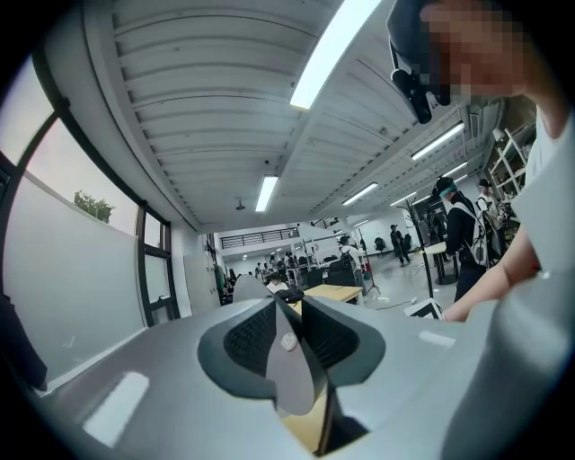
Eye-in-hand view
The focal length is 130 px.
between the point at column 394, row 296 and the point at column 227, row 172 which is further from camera point at column 394, row 296
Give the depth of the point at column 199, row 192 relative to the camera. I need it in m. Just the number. 2.25
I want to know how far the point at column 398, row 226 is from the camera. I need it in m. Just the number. 4.13
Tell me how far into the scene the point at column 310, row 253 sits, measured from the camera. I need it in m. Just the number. 4.17
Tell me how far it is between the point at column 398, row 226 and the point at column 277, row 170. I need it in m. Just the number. 4.72
